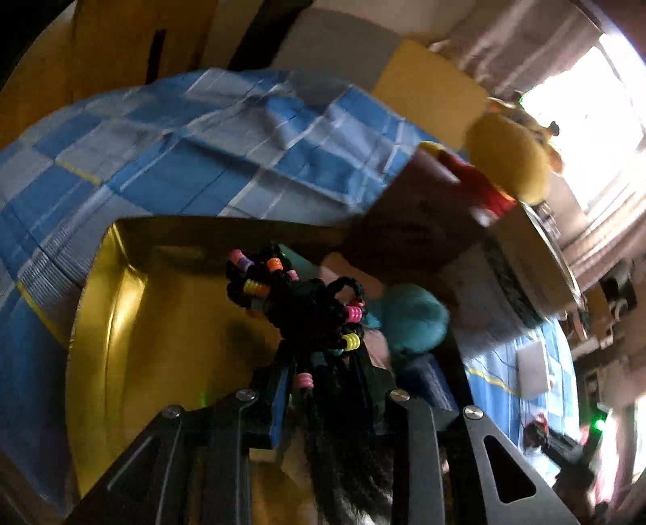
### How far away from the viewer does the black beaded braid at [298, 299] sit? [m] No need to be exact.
0.11 m

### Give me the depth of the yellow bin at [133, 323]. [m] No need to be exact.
0.15 m

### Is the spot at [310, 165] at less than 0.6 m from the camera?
yes

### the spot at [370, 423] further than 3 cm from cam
yes

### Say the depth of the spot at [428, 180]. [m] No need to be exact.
0.20 m

